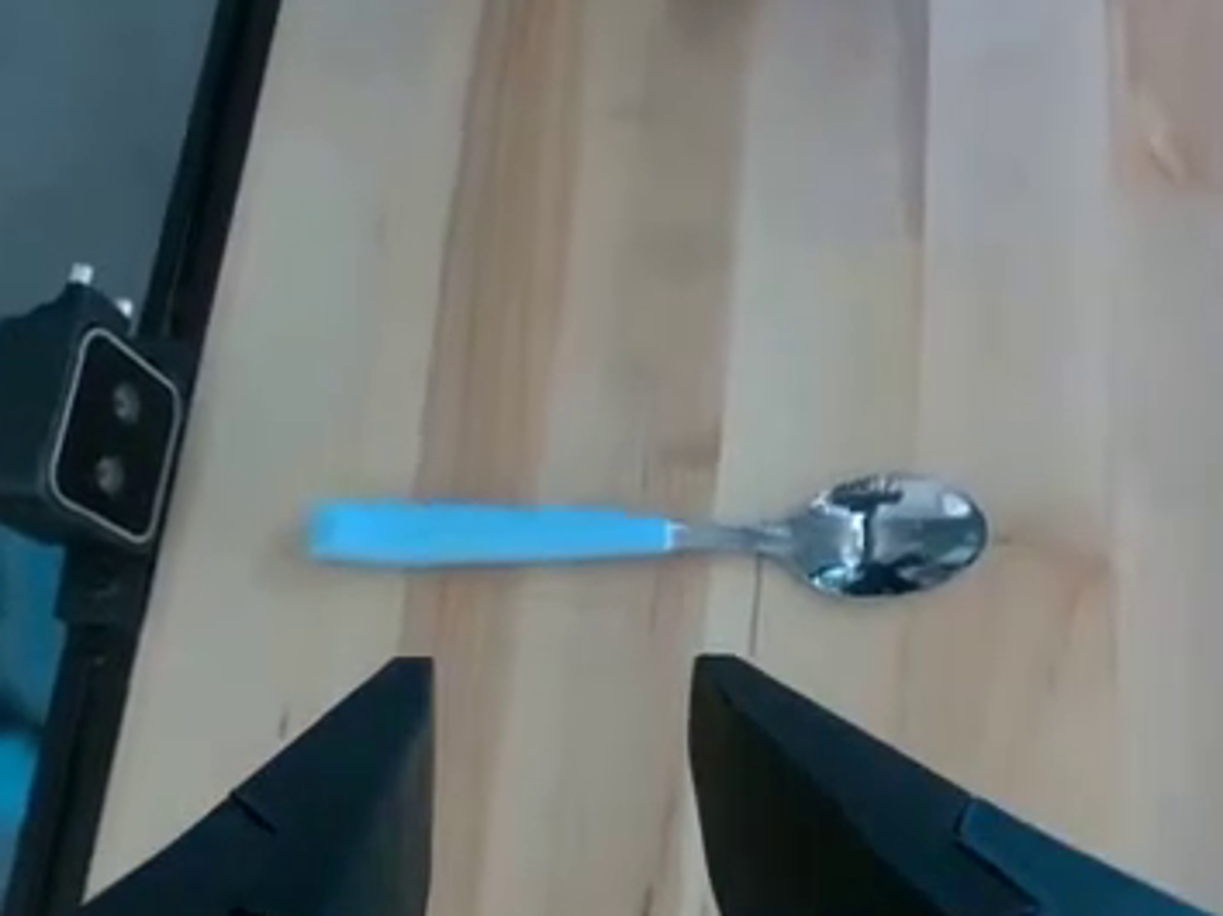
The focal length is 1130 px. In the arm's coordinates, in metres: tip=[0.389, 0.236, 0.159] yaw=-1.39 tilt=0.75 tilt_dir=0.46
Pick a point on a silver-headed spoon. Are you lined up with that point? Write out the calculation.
Silver-headed spoon: pixel (661, 534)
Where the gripper would land if it went straight down: (704, 854)
Gap right in the image ≈ -0.004 m
Gap up in the image ≈ 0.072 m
Image right, in the arm's axes = (cos(yaw), sin(yaw)) = (cos(-1.39), sin(-1.39)) = (0.180, -0.984)
Image up, in the arm's axes = (-sin(yaw), cos(yaw)) = (0.984, 0.180)
Move = gap right * image right + gap up * image up = -0.004 * (0.180, -0.984) + 0.072 * (0.984, 0.180) = (0.070, 0.017) m
New position = tip + move = (0.389, 0.236) + (0.070, 0.017) = (0.459, 0.253) m
Distance to move = sqrt(0.070^2 + 0.017^2) = 0.072 m
Lined up (within 0.02 m)? 0.072 >= 0.02, so no
